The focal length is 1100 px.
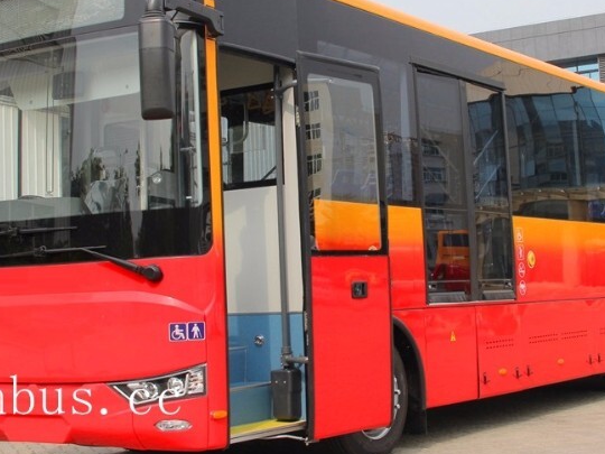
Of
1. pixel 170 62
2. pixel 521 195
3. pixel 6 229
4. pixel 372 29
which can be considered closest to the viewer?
pixel 170 62

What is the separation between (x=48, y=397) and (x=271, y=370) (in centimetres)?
154

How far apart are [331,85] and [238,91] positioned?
720 mm

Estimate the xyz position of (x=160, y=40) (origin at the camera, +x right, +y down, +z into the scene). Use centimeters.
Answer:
(-82, -108, 638)

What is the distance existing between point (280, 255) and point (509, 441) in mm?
3236

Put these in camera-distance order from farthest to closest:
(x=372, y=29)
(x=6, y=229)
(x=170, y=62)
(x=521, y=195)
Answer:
(x=521, y=195) > (x=372, y=29) > (x=6, y=229) > (x=170, y=62)

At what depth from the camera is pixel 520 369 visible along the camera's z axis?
420 inches

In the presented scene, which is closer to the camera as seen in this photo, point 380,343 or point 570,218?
point 380,343

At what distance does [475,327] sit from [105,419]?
3933 mm

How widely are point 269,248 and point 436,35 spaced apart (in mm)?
3017

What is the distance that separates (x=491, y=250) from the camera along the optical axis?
10.3 metres

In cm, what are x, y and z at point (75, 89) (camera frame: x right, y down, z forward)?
(-152, -92, 741)

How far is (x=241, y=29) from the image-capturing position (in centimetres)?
759

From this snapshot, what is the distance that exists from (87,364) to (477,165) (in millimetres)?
4454

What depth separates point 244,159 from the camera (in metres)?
8.42

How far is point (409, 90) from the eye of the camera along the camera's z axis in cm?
939

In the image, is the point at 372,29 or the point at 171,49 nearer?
the point at 171,49

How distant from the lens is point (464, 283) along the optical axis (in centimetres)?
982

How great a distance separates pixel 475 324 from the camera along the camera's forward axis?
390 inches

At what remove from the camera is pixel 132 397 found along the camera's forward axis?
23.3ft

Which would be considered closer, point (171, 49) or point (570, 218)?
point (171, 49)

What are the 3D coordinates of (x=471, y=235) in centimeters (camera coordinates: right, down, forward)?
(153, 8, 995)

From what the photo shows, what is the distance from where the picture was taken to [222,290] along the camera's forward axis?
7.09 meters
